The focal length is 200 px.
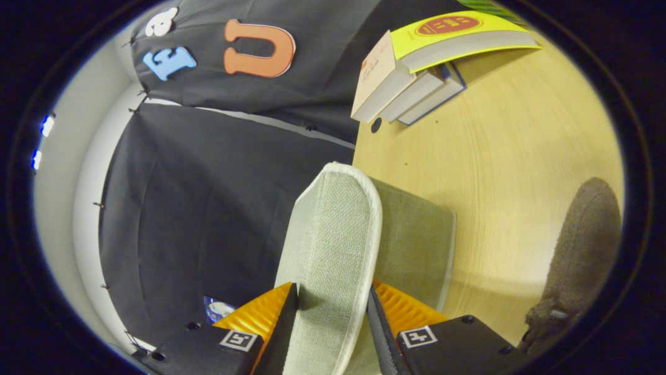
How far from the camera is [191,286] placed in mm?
776

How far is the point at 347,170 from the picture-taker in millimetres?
157

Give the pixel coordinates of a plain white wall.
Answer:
(59, 178)

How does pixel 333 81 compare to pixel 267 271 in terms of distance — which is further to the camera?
pixel 267 271

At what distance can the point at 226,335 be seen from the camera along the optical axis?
0.175 ft

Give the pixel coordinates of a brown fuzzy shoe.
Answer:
(582, 258)

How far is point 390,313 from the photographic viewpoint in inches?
3.42

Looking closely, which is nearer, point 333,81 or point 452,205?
point 452,205

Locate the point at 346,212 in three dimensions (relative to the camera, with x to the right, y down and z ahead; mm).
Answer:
(10, 20, 145)

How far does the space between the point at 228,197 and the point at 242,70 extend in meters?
0.69

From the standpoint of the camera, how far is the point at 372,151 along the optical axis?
0.58 m

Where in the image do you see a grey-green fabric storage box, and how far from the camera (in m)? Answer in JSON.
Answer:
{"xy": [415, 247], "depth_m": 0.180}

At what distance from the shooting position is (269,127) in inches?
37.74

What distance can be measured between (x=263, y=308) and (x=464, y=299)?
0.22m

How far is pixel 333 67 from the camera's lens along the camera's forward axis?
0.61m

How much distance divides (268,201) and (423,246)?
0.87 metres

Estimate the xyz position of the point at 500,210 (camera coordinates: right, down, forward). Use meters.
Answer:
(0.191, 0.024, 0.172)

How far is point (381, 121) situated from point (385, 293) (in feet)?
1.91

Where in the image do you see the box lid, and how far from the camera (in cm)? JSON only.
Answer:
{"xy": [332, 252], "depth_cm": 13.5}

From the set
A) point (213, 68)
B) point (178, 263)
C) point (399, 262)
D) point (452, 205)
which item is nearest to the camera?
point (399, 262)

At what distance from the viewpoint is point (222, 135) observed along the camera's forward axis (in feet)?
2.98
